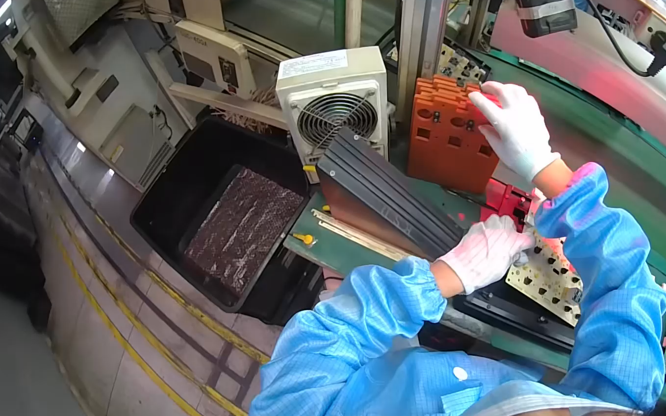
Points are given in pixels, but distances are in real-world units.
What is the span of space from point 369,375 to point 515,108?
14.33 inches

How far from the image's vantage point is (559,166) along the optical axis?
29.8 centimetres

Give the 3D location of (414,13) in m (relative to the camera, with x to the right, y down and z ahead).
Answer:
(0.099, -0.277, 0.349)

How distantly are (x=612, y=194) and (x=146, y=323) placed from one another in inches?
83.48

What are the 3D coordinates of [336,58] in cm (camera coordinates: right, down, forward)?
(-0.4, -21.7, 40.1)

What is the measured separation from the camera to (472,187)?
0.52 meters

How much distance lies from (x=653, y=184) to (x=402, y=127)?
0.75 m

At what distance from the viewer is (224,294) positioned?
0.99 meters

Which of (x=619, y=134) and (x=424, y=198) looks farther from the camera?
(x=619, y=134)

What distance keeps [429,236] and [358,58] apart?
292 millimetres

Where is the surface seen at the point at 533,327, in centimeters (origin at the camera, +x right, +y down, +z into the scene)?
(31.0, 19.0, 37.2)

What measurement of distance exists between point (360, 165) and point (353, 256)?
178 millimetres

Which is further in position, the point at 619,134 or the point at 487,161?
the point at 619,134

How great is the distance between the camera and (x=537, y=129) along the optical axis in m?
0.31

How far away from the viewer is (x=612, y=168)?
1.726 feet

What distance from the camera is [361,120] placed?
0.43 meters

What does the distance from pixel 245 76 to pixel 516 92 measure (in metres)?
0.64

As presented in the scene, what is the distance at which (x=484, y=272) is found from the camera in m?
0.33

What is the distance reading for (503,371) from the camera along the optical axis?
0.27m

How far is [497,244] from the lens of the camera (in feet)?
1.08
